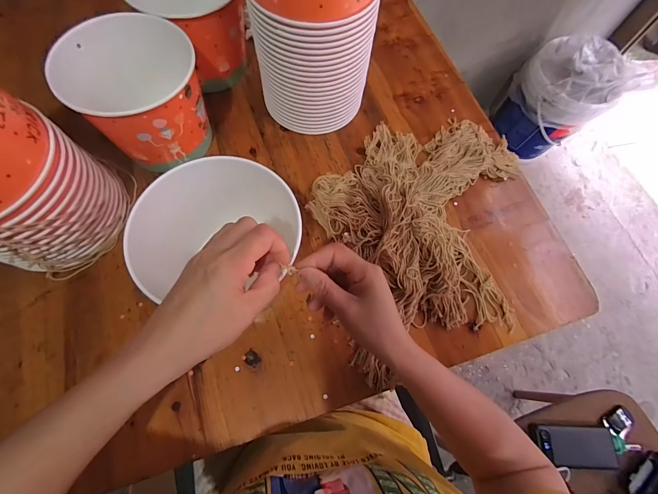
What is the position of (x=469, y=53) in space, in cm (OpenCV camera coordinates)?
(47.0, -64.7, 103.5)

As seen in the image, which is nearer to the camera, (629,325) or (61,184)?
(61,184)

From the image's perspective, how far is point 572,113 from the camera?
1028 mm

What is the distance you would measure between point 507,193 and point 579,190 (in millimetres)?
1129

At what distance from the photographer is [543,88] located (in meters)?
1.023

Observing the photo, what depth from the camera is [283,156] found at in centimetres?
49.2

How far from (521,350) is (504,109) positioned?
0.920 m

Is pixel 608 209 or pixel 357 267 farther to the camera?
pixel 608 209

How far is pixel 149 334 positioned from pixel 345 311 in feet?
0.500

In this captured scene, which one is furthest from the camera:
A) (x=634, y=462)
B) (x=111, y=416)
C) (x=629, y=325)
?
(x=629, y=325)

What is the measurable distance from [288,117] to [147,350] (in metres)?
0.396

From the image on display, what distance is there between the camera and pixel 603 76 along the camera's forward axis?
0.961 meters

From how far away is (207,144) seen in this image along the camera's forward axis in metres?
0.481

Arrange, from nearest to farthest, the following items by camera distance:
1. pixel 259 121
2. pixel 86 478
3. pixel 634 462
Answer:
pixel 86 478 < pixel 259 121 < pixel 634 462

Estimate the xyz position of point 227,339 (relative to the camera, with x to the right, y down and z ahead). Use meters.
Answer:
(-0.074, 0.068, 0.226)

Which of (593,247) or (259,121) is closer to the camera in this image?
(259,121)

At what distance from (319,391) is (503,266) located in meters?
0.306

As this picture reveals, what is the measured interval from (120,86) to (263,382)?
42.5 centimetres

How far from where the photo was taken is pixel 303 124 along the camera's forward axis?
49.3cm

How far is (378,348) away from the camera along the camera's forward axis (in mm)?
280

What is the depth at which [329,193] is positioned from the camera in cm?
44.5

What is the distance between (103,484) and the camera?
0.335 meters

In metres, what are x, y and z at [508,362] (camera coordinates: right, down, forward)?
(0.613, 0.395, 1.057)
